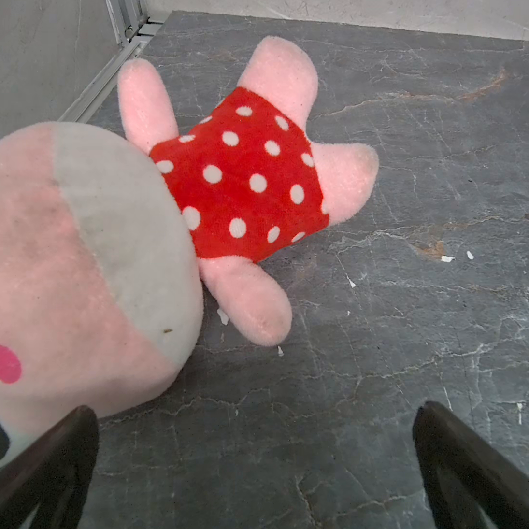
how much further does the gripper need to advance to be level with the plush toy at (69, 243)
The plush toy at (69, 243): 0.028 m.
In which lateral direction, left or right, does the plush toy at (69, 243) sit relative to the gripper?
For the plush toy at (69, 243), it's left.
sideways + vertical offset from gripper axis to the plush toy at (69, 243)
Move the gripper 0.058 m to the left and 0.043 m up.
